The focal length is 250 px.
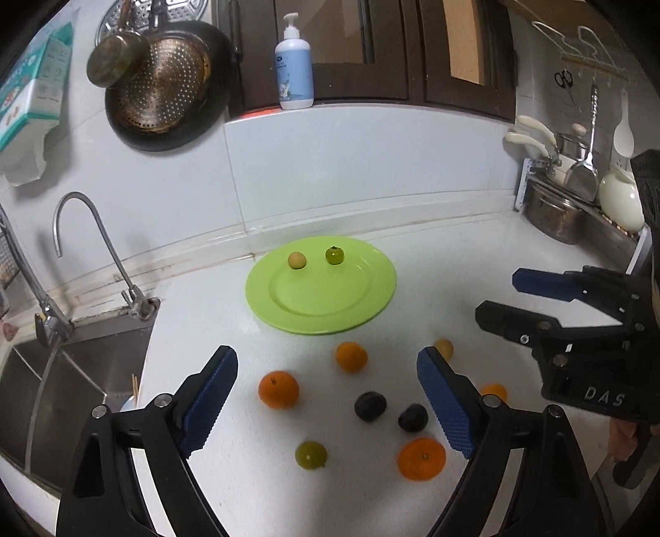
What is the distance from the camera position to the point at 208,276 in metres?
0.42

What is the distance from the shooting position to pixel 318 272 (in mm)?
397

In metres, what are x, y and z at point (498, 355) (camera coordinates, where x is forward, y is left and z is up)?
(0.250, -0.210, -0.092)

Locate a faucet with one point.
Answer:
[114,248]

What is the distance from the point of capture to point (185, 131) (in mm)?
286

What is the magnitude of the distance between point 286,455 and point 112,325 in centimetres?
41.2

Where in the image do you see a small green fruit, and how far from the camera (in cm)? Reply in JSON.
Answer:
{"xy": [334, 255], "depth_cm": 40.2}

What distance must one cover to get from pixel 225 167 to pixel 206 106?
11.3cm

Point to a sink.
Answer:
(62,372)

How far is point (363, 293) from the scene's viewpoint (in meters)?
0.35

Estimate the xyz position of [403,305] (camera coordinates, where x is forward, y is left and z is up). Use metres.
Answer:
(0.334, -0.104, -0.033)

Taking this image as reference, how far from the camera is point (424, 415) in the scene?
0.19m

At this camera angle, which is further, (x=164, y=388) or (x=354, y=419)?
(x=164, y=388)

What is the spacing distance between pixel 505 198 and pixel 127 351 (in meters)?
0.91

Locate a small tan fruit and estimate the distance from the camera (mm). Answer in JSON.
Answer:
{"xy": [296, 260], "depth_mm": 399}

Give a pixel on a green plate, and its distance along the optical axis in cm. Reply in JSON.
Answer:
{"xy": [322, 308], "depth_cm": 33.5}

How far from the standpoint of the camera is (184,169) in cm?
34.1

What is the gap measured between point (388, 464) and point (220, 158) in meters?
0.46

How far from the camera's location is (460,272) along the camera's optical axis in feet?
1.24

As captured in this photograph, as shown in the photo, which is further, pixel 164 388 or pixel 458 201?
pixel 458 201

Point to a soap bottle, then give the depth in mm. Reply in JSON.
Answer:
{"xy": [294, 65], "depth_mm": 291}

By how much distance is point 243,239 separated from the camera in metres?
0.44

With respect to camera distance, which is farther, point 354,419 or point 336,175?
point 336,175
